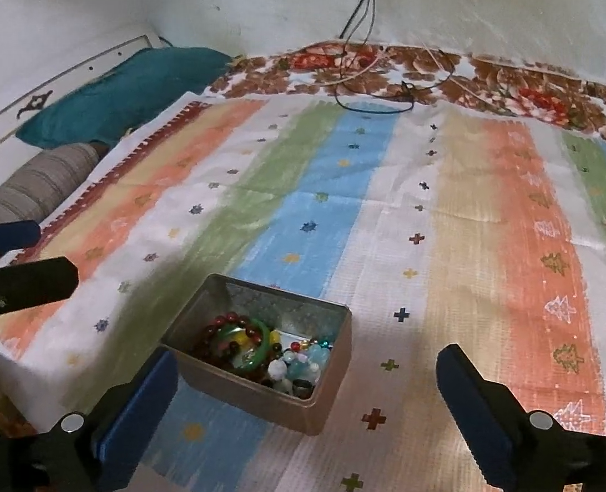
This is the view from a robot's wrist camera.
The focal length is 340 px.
Prompt: When you look at this photo, can you tell me which of the two, the spot at pixel (577, 199) or the spot at pixel (232, 459), is positioned farther away from the camera that took it?
Response: the spot at pixel (577, 199)

Prompt: Camera distance of the spot at pixel (213, 354)? No need to be exact.
Response: approximately 32 cm

Prompt: What depth would a depth sensor at the camera report for the spot at pixel (229, 183)? No need to be exact.
Response: approximately 55 cm

Prompt: Which of the two, the spot at pixel (55, 110) or the spot at pixel (102, 189), is further from the camera?
Response: the spot at pixel (55, 110)

Prompt: i need the depth for the spot at pixel (222, 449)
No need to be exact.
Response: approximately 24 cm

Prompt: Next, the distance between the spot at pixel (577, 199) and the spot at pixel (55, 110). No need to be exact.
Response: approximately 129 cm

